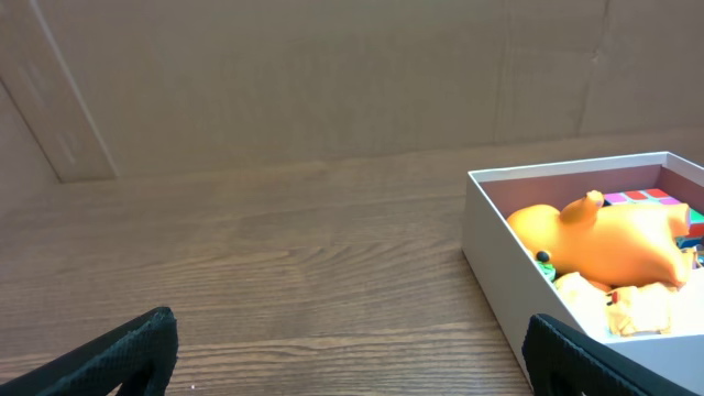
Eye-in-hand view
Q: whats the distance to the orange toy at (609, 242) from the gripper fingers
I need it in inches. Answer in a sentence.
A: Distance from the claw tips to the orange toy at (609, 242) is estimated at 10.1 inches.
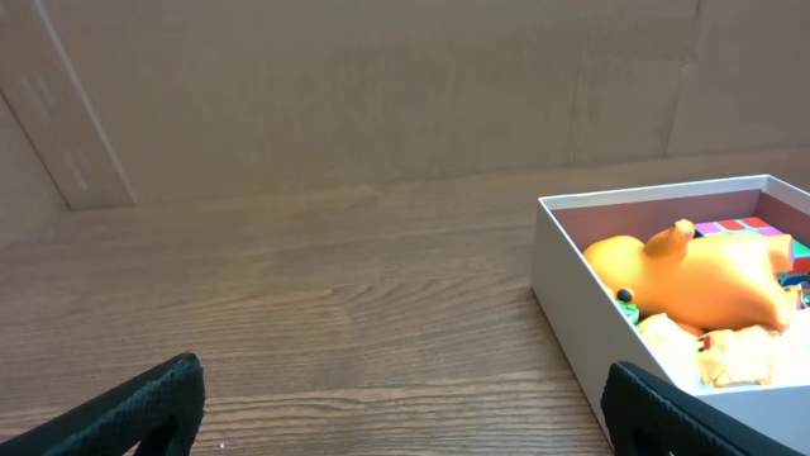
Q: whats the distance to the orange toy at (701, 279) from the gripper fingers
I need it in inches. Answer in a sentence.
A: Distance from the claw tips to the orange toy at (701, 279) is estimated at 10.1 inches.
